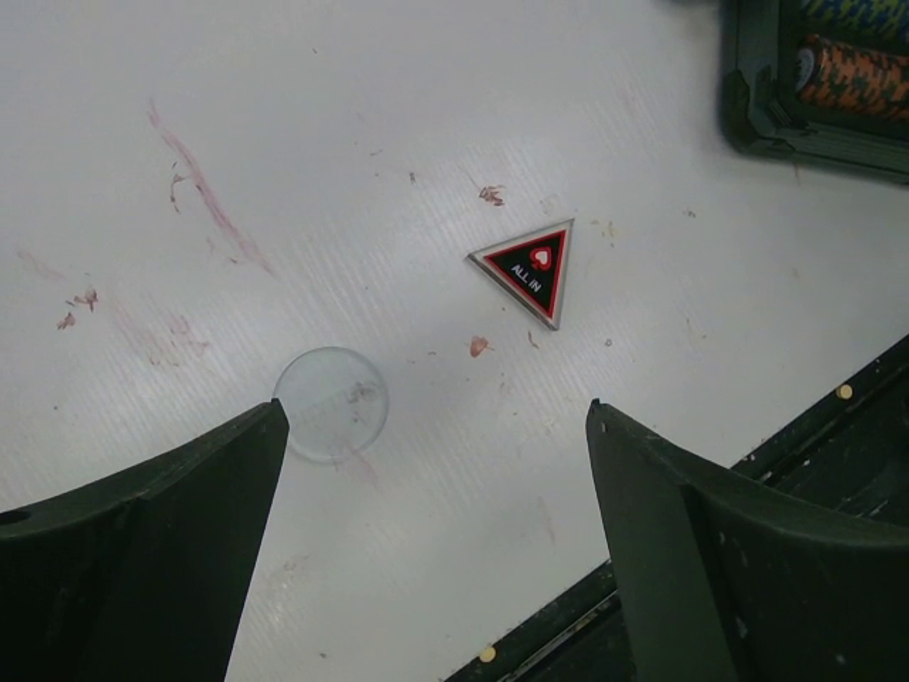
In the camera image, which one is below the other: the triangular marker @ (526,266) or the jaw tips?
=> the jaw tips
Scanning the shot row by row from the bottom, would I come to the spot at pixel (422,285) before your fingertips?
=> no
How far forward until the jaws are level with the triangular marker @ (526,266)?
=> 17.0 centimetres
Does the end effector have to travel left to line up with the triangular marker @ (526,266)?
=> no
